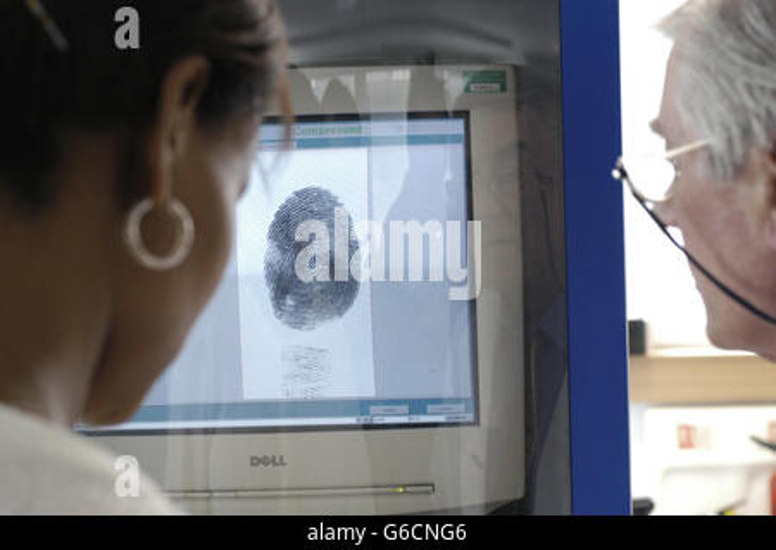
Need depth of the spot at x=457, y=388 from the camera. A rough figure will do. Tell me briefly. The spot at x=457, y=388 is at a depth of 100 centimeters.
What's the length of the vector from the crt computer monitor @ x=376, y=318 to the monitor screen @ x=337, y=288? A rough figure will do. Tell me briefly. From the crt computer monitor @ x=376, y=318 to the monitor screen @ x=337, y=288 it is 4 centimeters.
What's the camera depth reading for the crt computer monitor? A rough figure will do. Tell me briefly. Along the camera's viewing axis, the crt computer monitor is 100 centimeters out.
